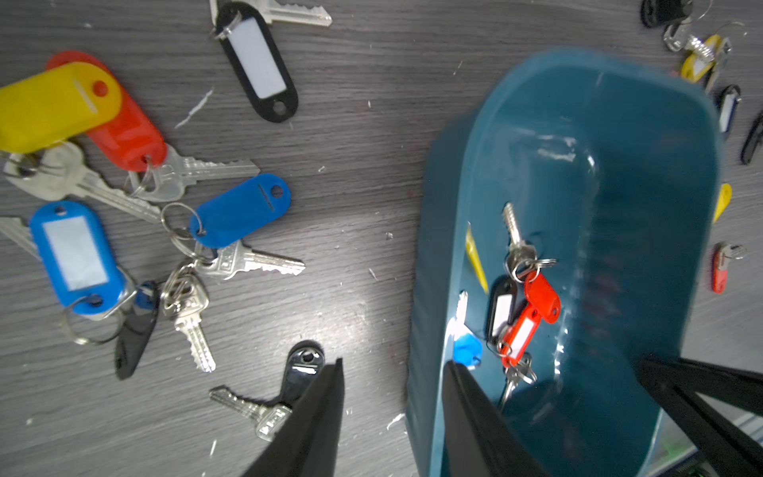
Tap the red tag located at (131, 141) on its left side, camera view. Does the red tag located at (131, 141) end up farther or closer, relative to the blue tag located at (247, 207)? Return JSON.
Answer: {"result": "closer"}
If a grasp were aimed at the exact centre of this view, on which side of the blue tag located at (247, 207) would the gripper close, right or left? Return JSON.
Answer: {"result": "right"}
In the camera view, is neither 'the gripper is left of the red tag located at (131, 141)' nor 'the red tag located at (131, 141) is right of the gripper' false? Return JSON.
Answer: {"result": "no"}
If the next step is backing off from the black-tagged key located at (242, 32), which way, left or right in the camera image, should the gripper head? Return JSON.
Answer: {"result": "right"}
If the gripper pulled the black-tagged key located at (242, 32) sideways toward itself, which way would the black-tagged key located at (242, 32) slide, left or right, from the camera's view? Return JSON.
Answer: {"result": "right"}
